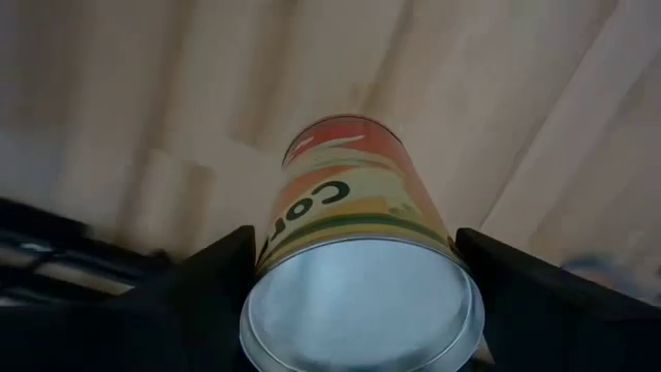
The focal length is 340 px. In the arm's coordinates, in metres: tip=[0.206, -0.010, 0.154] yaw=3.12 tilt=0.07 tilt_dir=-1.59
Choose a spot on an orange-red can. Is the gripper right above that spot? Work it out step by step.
Orange-red can: at (351, 196)
Where the gripper would land: (363, 247)
Error right in the image ≈ -0.005 m
Error up in the image ≈ 0.021 m
Image right, in the arm's axes = (cos(yaw), sin(yaw)) = (cos(3.12), sin(3.12)) = (-1.000, 0.022)
Image up, in the arm's axes = (-sin(yaw), cos(yaw)) = (-0.022, -1.000)
Move = error right · image right + error up · image up = -0.005 · (-1.000, 0.022) + 0.021 · (-0.022, -1.000) = (0.005, -0.021) m
Goal = tip + move = (0.206, -0.010) + (0.005, -0.021) = (0.211, -0.031) m
Length of the move = √(0.005² + (-0.021)²) = 0.022 m
Lined up (within 0.02 m)? 0.022 ≥ 0.02, so no
